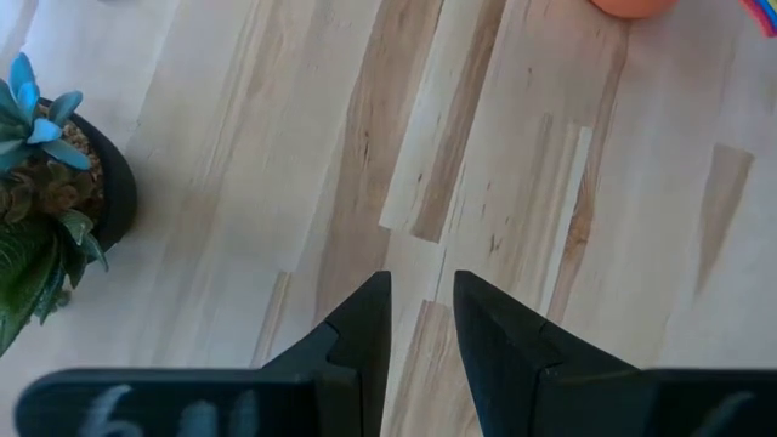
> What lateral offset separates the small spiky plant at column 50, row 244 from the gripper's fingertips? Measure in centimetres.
17.0 centimetres left
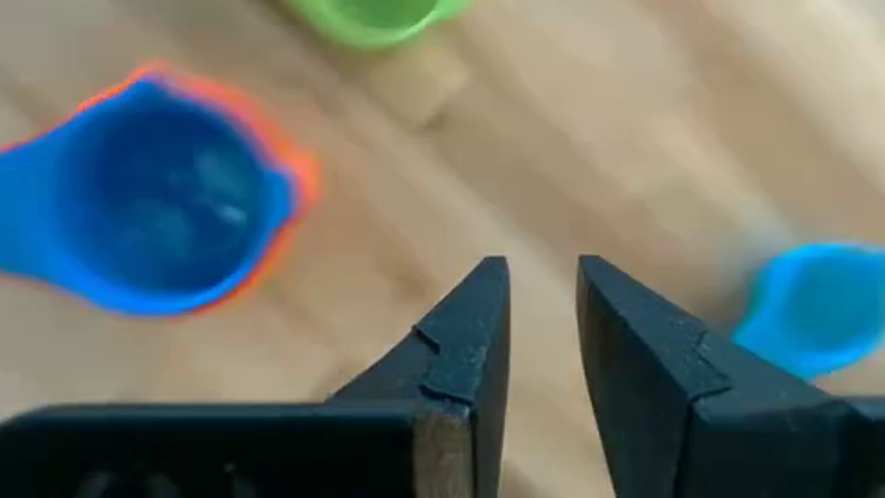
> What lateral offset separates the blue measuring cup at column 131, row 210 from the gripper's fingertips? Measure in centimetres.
13.9 centimetres left
